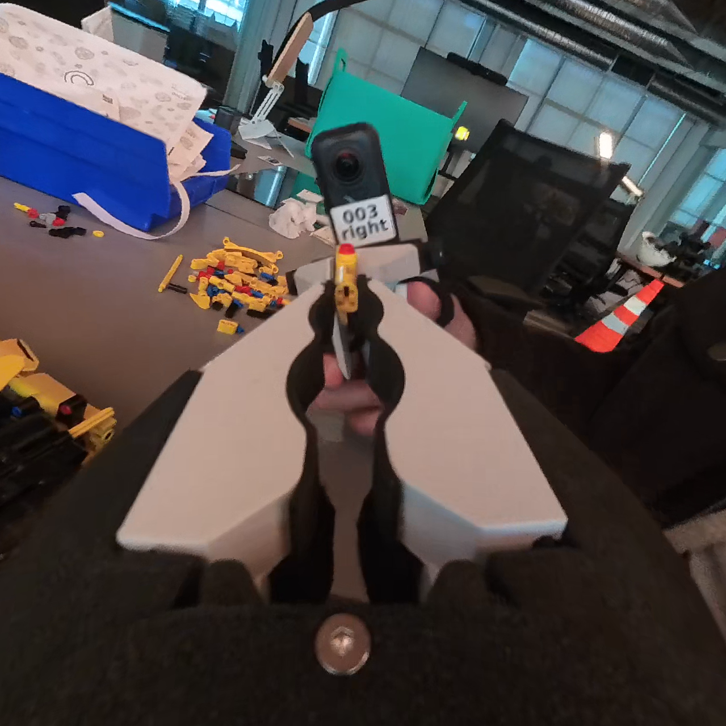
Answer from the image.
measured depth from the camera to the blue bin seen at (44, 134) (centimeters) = 42
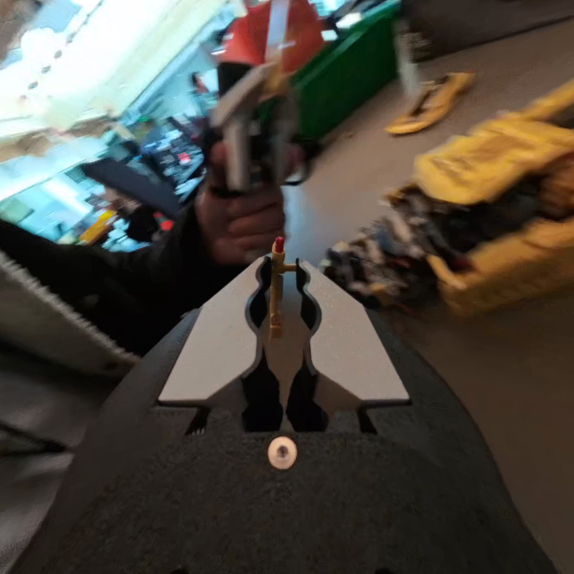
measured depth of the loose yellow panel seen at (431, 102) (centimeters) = 32
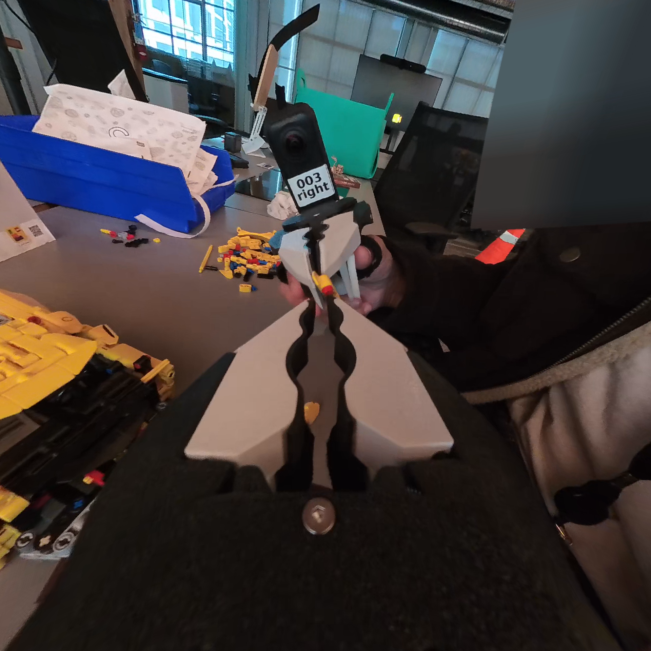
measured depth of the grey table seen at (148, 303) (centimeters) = 31
